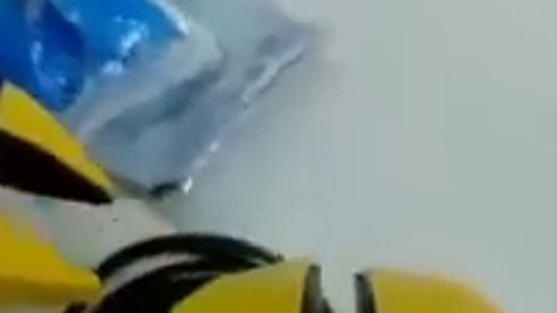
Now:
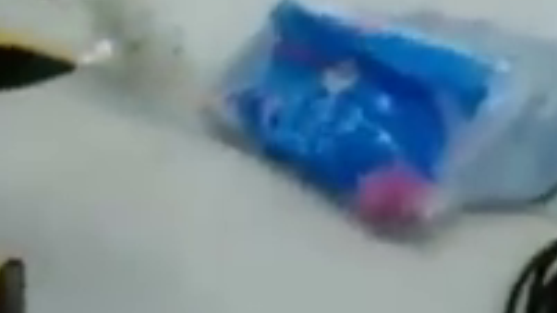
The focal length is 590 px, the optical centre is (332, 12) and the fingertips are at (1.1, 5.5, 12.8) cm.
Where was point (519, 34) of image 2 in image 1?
out of view
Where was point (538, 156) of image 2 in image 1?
[173, 142]
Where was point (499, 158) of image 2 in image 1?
[127, 133]
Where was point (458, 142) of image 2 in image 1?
[85, 106]
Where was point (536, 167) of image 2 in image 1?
[164, 154]
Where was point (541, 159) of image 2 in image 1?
[173, 146]
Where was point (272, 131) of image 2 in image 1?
out of view
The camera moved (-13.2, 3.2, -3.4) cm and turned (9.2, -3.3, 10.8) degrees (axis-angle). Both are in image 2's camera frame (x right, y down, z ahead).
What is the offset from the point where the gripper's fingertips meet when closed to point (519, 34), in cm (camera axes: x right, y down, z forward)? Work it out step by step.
Match in image 1: out of view, so can't triangulate
Estimated depth ≈ 32.9 cm
Right of the camera ≈ 10.8 cm
Down from the camera ≈ 1.3 cm
From the fingertips = (right, down, depth) − fingertips = (10.8, 1.3, 32.9) − (1.1, 5.5, 12.8) = (9.7, -4.2, 20.1) cm
Between the fingers? no
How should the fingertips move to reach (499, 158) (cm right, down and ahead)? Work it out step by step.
Match in image 1: (127, 133)
Lens distortion: large, but it has little effect on this depth
With the camera's turn undone = (127, 133) rotated by (-9.2, 3.3, -10.8) degrees = (191, 268)
Shift in x = 191 − 499 = -308 px
Pixels from centre = 191 − 332 = -141 px
Depth = (focal length × move right − pixels from centre × move ahead) ÷ shift = (590 × (-13.2) − (-141) × (-3.4)) ÷ (-308) = (-7788 − 479.4) ÷ (-308) = -8267.4 ÷ (-308) = 26.8 cm
Right of the camera ≈ 8.0 cm
Down from the camera ≈ 7.0 cm
From the fingertips = (right, down, depth) − fingertips = (8.0, 7.0, 26.8) − (1.1, 5.5, 12.8) = (6.9, 1.5, 14.0) cm
Between the fingers? no
